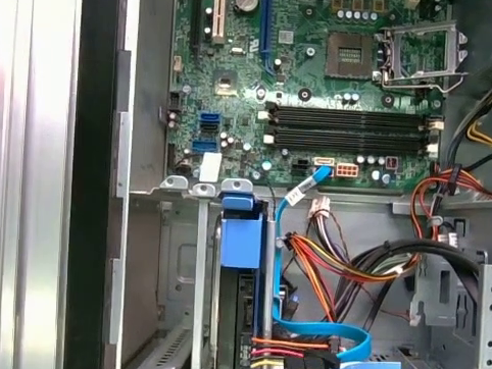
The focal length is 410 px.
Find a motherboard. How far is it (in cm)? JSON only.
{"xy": [283, 50], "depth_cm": 36.1}
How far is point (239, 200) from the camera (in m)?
0.214
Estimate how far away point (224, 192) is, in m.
0.221
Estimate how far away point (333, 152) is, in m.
0.360
